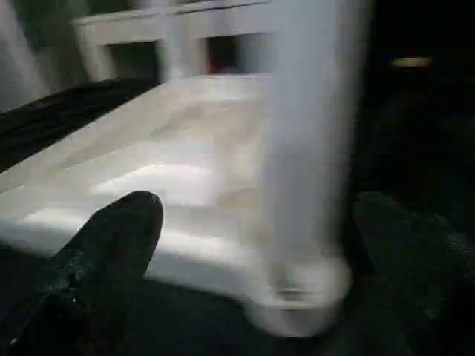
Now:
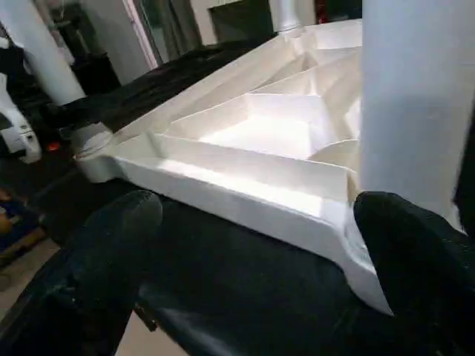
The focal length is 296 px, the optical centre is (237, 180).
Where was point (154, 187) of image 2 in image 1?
[46, 244]
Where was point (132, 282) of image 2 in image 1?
on the gripper
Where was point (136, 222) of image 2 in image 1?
on the gripper
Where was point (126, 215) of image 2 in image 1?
on the gripper
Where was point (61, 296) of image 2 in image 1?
on the gripper
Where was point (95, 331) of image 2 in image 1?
on the gripper
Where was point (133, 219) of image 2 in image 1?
on the gripper
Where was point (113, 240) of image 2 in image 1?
on the gripper
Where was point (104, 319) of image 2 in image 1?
on the gripper
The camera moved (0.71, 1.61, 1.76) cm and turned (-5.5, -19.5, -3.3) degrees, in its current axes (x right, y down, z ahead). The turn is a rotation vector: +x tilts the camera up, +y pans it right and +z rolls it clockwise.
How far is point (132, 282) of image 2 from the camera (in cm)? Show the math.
In image 1: it moves with the camera, so can't triangulate
Depth by eye: about 7.7 cm
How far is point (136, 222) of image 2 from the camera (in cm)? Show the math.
In image 1: it moves with the camera, so can't triangulate
Depth by eye: about 8.1 cm
